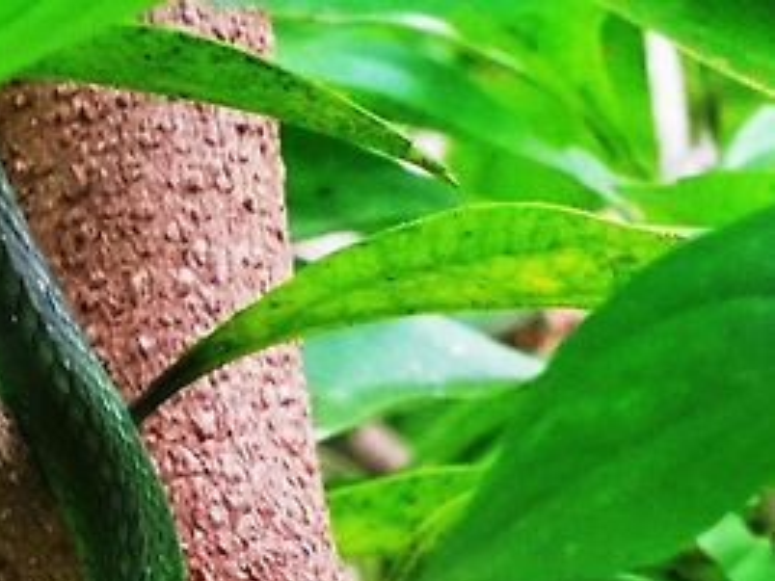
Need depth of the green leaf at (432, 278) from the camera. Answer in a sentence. The camera is 14.6 inches from the green leaf at (432, 278).
